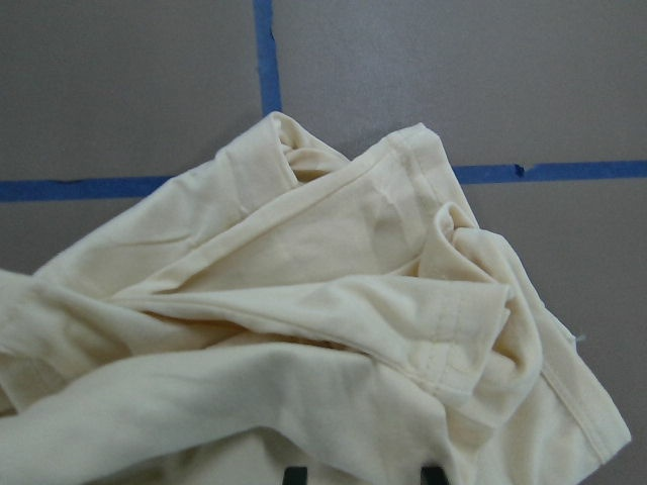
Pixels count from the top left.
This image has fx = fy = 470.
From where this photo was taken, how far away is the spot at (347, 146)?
9.3 inches
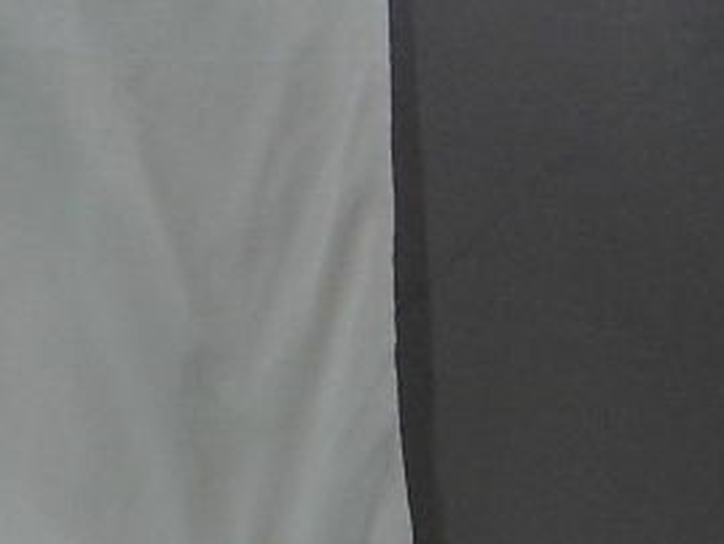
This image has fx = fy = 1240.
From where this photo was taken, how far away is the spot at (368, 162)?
10.3 inches
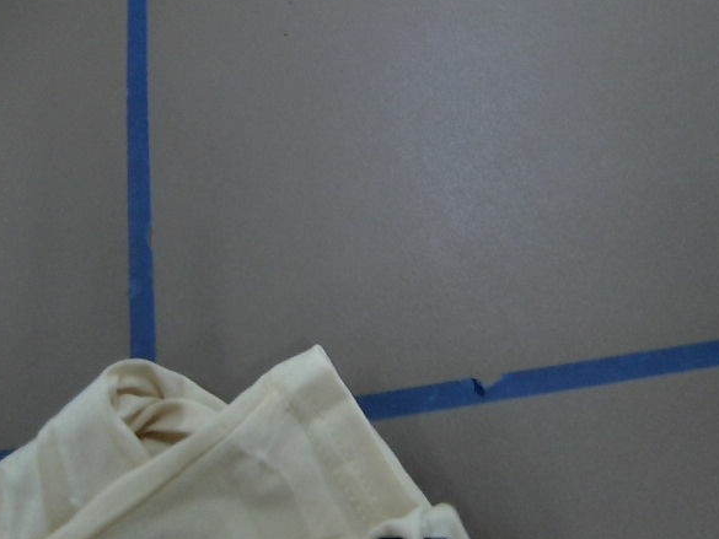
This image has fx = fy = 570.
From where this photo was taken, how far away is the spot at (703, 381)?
8.5 inches
